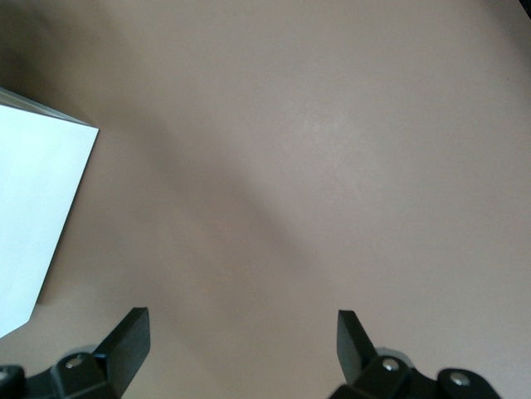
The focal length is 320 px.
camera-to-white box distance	16.3 in
